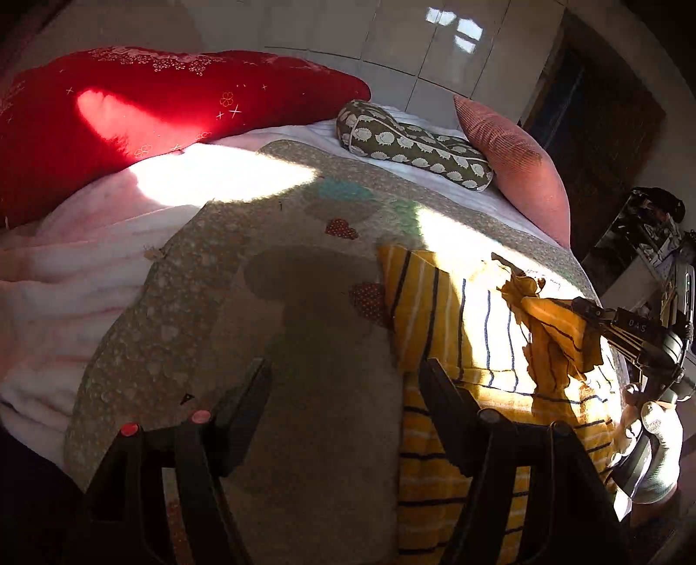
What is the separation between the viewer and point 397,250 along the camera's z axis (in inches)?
12.27

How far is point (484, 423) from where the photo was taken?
0.222ft

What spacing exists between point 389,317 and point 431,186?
396 millimetres

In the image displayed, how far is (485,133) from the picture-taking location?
0.533 metres

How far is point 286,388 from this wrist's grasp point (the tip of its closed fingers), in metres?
0.102

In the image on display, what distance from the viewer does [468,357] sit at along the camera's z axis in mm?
258

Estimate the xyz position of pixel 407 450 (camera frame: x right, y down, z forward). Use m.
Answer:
(0.051, 0.128, 0.186)

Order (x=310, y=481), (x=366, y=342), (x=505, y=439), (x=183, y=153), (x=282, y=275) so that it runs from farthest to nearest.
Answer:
1. (x=183, y=153)
2. (x=282, y=275)
3. (x=366, y=342)
4. (x=310, y=481)
5. (x=505, y=439)

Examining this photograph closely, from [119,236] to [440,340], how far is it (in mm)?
399

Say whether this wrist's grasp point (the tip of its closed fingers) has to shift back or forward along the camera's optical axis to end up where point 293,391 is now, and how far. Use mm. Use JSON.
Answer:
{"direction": "forward", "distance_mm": 77}

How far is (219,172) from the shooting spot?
0.379 m

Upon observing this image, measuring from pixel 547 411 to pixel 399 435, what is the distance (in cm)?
20.7

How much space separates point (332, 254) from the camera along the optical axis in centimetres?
32.0

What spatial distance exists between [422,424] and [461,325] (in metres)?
0.127

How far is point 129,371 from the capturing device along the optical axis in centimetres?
16.3

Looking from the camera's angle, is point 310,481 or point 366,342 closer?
point 310,481

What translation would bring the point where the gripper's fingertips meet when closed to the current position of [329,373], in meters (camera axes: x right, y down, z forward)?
(-0.013, 0.036, 0.097)

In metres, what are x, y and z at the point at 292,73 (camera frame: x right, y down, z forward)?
(-0.132, -0.547, 0.494)

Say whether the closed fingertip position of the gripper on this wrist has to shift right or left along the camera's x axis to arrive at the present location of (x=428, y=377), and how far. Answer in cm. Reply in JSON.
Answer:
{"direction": "right", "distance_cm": 3.5}

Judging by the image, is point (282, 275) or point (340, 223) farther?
point (340, 223)

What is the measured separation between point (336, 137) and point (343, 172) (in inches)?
9.34

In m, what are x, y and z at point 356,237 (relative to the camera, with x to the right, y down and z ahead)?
(0.014, -0.075, 0.357)

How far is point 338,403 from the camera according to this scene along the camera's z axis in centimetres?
21.1

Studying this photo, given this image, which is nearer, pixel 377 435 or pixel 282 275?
pixel 377 435

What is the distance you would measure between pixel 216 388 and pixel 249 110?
535 millimetres

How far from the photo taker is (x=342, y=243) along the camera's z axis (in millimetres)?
338

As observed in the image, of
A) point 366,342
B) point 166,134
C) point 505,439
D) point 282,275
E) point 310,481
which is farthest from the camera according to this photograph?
point 166,134
